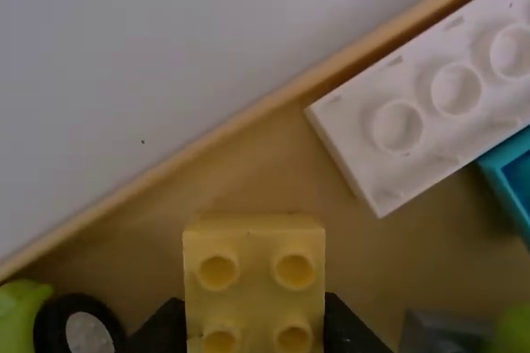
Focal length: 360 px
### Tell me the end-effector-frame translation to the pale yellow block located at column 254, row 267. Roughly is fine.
Right by 0 centimetres, up by 2 centimetres, back by 1 centimetre

